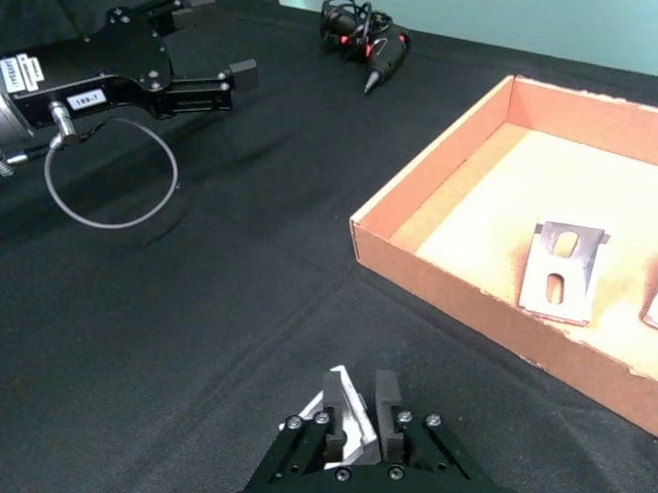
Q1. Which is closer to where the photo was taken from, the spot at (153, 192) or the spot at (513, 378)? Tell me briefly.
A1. The spot at (513, 378).

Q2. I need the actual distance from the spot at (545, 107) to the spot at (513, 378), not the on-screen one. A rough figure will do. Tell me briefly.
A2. roughly 23 centimetres

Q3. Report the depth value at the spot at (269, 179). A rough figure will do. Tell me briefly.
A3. About 34 centimetres.

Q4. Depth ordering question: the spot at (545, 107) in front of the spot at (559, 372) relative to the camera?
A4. No.

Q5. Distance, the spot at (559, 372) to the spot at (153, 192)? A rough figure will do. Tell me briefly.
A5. It's about 33 centimetres.

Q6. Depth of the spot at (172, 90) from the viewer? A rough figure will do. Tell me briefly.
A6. Around 26 centimetres.

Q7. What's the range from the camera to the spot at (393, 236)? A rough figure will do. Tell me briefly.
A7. 28 centimetres, roughly.

